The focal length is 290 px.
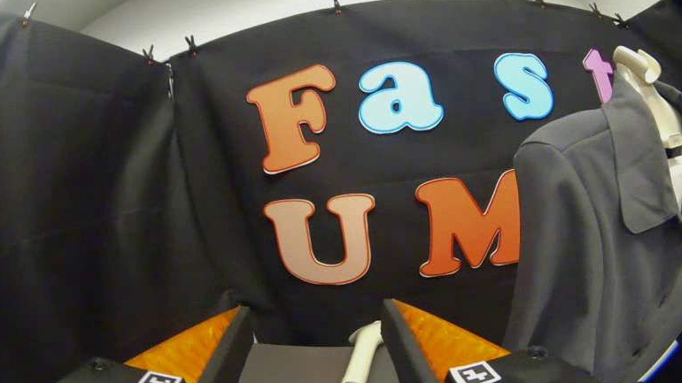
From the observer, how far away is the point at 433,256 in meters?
0.780

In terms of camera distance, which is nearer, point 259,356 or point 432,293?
point 259,356

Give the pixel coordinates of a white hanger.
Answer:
(644, 73)

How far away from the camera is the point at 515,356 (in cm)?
6.9

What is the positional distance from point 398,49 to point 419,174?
475 mm

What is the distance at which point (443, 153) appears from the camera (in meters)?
0.796

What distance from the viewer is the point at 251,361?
1.465ft

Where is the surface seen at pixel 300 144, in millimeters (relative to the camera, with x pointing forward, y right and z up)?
(882, -123, 167)

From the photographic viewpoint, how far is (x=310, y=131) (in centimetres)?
88.3

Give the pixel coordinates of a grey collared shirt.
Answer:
(590, 259)

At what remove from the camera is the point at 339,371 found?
1.335 ft

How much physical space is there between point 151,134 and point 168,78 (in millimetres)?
322

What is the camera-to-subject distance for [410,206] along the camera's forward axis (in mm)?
813

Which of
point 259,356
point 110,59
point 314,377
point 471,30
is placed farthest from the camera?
point 471,30

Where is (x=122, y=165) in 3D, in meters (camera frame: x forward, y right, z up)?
(0.663, -0.626, 0.086)

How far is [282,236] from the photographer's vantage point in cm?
89.9

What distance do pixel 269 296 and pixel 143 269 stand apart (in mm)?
451

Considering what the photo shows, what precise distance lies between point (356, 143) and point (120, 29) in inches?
62.34
